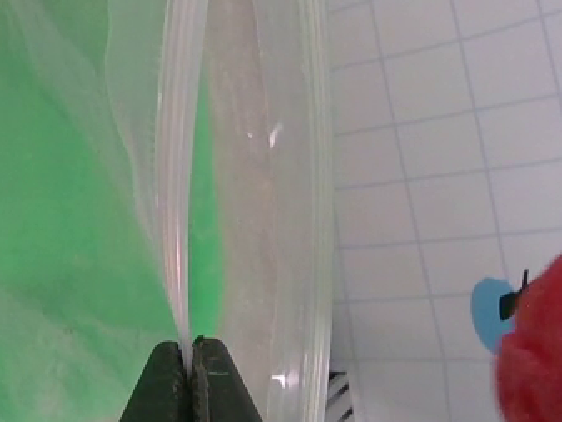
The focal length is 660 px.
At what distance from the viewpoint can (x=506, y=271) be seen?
2.429 feet

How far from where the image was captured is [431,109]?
2.447 ft

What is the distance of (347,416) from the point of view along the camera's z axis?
82.6 centimetres

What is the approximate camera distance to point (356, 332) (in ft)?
2.70

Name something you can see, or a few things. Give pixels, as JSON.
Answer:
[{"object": "pale zipper", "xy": [185, 64]}]

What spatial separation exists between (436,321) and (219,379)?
72.8 centimetres

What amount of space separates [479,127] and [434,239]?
0.13 metres

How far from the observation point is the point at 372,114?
774mm

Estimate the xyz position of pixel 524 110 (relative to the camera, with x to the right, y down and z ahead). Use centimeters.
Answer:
(24.7, -10.4, 70.7)

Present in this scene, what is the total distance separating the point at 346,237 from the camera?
2.658 ft

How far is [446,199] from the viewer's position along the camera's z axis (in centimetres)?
75.4

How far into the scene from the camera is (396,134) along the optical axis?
767mm

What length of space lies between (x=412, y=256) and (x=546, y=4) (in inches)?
11.79

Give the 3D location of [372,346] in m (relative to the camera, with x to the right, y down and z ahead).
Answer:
(0.105, 0.158, 0.816)
